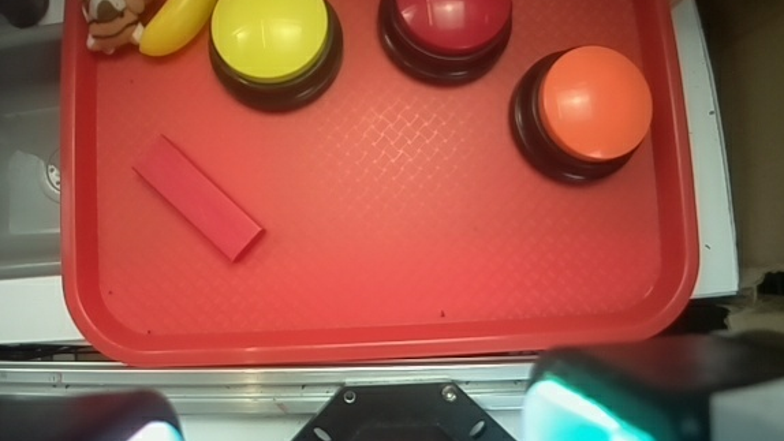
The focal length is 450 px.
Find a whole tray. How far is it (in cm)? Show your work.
Pixel: (383, 322)
Edge pixels: (62, 146), (688, 142)
Apparent size = √((688 - 62)² + (146 - 142)²) = 626 px
Real size ≈ 41.3 cm
Depth = focal length × real size / apparent size = 450 × 41.3 / 626 = 29.7 cm
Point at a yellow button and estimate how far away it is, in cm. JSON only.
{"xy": [269, 21], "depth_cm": 25.7}
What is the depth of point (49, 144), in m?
0.313
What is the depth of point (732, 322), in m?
0.298
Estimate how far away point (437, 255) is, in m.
0.291
